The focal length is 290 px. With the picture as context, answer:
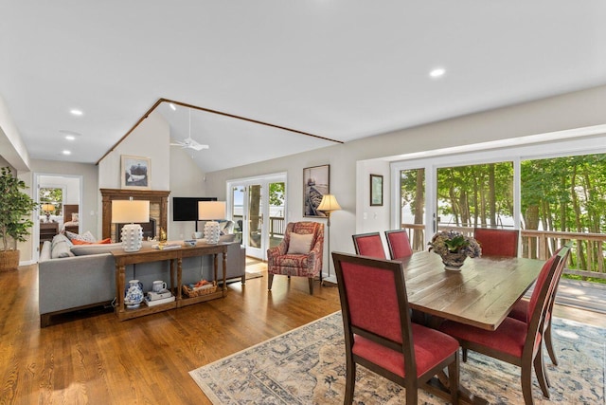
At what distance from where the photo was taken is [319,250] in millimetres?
4152

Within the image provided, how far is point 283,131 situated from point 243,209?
305 cm

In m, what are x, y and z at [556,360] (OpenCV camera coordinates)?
(1.98, 1.24, 2.23)

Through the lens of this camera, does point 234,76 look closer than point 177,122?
Yes

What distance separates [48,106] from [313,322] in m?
3.59

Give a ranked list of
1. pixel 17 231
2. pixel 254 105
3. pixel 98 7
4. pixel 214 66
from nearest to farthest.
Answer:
pixel 98 7, pixel 214 66, pixel 254 105, pixel 17 231

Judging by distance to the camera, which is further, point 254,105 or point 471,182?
point 471,182

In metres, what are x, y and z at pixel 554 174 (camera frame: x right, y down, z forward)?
(3.22, -0.36, 3.66)

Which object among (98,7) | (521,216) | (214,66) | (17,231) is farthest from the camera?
(17,231)

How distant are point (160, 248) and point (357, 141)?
320cm

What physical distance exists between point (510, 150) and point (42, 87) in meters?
5.17

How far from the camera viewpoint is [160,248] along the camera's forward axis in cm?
338

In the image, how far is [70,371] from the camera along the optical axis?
214 centimetres

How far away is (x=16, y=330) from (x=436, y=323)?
3.84 metres

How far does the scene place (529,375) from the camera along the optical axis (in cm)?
158

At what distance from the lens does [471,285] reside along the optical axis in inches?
77.0

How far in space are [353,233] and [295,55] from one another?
301cm

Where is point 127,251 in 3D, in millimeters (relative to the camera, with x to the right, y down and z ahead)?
(-1953, 547, 3176)

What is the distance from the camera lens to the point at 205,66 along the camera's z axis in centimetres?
224

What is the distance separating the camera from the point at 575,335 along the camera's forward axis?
2736 mm

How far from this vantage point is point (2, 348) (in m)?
2.46

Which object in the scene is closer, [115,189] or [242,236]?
[115,189]

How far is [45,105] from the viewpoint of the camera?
2.95 metres
